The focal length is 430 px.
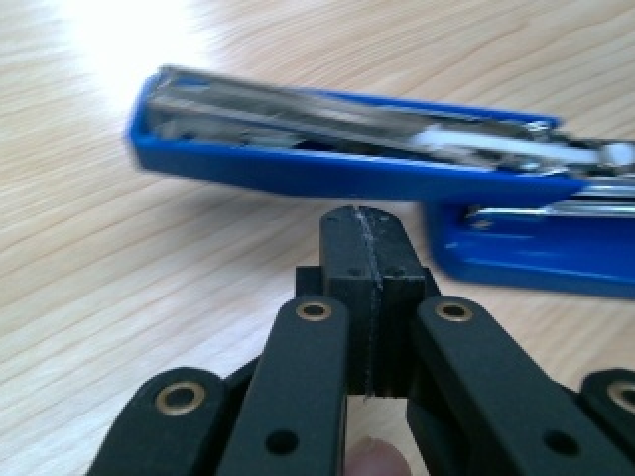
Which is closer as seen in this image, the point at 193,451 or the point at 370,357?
the point at 193,451

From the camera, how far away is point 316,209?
13.7 cm

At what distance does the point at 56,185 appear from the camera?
13.1 cm

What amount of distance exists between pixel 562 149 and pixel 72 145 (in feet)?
0.488

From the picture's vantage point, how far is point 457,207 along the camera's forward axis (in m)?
0.126

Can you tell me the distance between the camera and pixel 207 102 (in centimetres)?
10.0

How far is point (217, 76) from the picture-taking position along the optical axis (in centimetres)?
10.5

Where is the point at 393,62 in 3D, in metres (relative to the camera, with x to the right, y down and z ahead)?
(0.032, -0.074, 0.181)

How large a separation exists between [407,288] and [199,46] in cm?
15.4

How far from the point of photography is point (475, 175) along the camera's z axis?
4.19 inches

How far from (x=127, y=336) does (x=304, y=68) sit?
121 mm

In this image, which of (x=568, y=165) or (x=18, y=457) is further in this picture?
(x=568, y=165)

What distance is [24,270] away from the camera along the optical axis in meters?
0.116

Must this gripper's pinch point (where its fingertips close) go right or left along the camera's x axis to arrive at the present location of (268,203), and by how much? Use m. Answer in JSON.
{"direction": "left", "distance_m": 0.024}

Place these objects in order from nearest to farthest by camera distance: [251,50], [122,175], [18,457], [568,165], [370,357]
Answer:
[370,357], [18,457], [568,165], [122,175], [251,50]

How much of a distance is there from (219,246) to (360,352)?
0.237 ft

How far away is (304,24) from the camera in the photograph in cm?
18.9

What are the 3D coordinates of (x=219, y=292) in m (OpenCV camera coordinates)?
(-0.027, 0.015, 0.118)

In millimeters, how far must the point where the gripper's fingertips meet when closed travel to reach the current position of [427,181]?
25

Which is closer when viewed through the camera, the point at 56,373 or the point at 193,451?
the point at 193,451

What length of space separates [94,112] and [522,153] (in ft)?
0.454

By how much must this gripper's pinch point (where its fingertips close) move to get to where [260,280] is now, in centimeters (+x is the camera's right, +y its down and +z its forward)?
(-2.5, 1.0, 1.0)

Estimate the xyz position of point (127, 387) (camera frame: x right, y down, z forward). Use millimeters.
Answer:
(-46, 36, 103)

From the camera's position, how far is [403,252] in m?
0.068

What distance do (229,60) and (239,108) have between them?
0.269 feet

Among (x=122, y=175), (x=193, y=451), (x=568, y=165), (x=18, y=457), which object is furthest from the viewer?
(x=122, y=175)

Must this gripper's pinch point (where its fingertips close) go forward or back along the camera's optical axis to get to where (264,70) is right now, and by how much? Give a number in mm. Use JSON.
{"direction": "forward", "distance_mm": 58}
